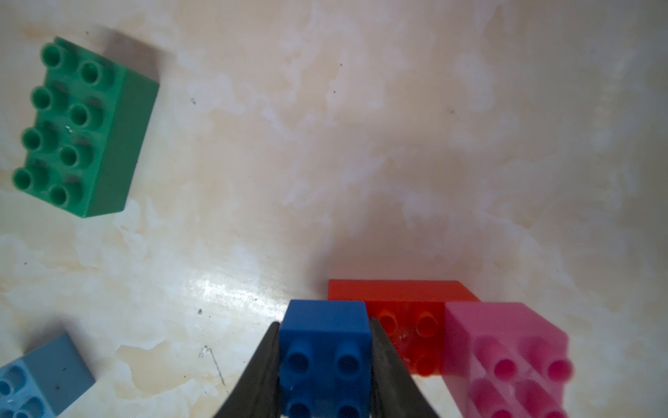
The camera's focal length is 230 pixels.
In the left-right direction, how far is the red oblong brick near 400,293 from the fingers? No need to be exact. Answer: Right: 3 cm
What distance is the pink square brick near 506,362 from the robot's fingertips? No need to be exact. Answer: 6 cm
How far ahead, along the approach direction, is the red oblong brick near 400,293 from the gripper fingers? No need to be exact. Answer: 1 cm
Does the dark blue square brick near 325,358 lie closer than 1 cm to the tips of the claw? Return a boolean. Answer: False
